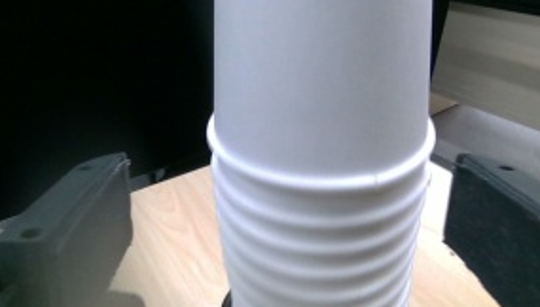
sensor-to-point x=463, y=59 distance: 1.54 meters
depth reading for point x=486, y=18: 1.44 meters
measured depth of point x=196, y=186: 0.57 meters
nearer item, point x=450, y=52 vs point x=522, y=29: point x=522, y=29
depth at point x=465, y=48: 1.53 meters
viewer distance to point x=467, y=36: 1.51 meters
